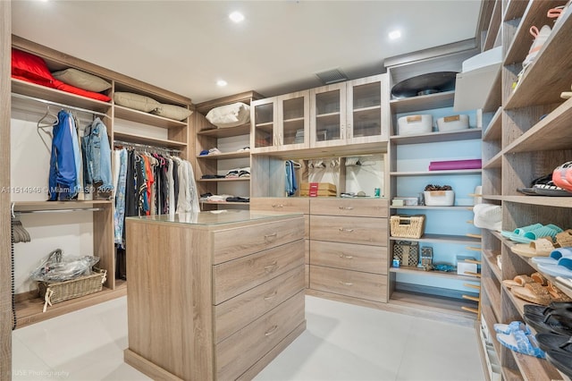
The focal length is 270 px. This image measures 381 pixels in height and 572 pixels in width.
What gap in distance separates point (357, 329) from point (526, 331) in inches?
51.2

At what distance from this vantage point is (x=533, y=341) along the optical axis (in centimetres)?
106

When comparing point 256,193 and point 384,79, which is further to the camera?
point 256,193

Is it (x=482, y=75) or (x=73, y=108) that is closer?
(x=482, y=75)

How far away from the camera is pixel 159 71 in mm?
2916

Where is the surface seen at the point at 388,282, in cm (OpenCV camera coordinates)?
(99, 89, 264)

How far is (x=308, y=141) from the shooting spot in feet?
10.2

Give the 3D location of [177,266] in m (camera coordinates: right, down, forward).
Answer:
(-0.60, 0.41, 1.50)

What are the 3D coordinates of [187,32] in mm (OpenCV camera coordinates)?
(-801, -1279, 2215)

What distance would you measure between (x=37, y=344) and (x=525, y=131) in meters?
3.36

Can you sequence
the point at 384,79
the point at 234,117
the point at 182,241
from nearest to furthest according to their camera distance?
1. the point at 182,241
2. the point at 384,79
3. the point at 234,117

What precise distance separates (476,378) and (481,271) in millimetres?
859

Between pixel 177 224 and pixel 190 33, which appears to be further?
pixel 190 33

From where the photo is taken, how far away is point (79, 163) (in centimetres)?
267

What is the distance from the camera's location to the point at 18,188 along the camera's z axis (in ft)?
8.65

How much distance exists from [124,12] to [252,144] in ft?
6.04

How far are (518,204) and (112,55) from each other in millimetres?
3311

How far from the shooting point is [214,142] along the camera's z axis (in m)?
4.30

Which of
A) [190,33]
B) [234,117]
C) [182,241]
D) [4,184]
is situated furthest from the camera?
[234,117]

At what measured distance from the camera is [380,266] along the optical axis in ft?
8.73

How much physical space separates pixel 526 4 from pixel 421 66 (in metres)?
1.48

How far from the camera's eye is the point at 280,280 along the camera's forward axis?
6.26 feet

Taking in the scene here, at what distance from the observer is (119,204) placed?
2.99m
